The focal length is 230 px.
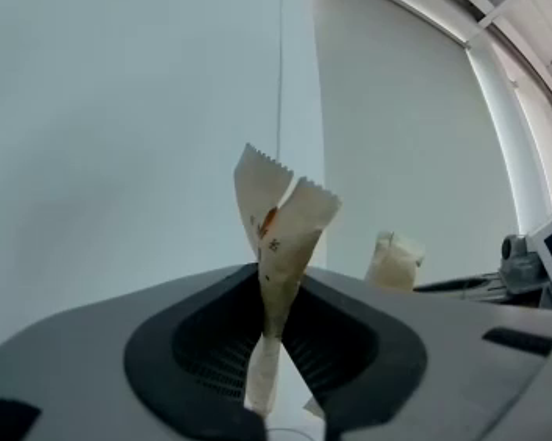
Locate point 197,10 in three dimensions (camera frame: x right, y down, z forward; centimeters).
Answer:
(-18.2, -46.3, 37.6)

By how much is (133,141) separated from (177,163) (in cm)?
8.2

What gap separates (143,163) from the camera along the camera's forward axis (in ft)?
1.077

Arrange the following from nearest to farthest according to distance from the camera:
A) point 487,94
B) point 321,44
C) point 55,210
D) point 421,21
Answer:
point 55,210, point 321,44, point 421,21, point 487,94

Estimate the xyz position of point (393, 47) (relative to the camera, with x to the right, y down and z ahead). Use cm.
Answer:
(59.9, -80.9, 87.9)

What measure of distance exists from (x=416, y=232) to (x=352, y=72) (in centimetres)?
62.7

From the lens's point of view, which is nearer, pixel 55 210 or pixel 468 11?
pixel 55 210

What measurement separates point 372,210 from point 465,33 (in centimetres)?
184.2

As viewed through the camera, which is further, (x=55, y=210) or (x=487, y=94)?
(x=487, y=94)

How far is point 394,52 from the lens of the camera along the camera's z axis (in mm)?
874

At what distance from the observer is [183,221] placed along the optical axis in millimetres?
343

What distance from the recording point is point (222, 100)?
379mm

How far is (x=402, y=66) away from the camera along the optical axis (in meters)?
0.877

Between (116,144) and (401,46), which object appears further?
(401,46)

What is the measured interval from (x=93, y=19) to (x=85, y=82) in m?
0.179

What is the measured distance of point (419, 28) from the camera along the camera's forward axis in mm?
1032

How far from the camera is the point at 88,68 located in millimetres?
298

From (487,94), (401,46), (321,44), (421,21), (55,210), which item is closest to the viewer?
(55,210)

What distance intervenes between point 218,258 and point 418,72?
1.247 meters

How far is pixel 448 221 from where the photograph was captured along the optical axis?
835mm

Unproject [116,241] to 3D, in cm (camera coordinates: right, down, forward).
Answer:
(-22.6, 4.1, 31.0)

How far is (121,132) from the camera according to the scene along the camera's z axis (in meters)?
0.319

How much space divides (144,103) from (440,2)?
75.72 inches
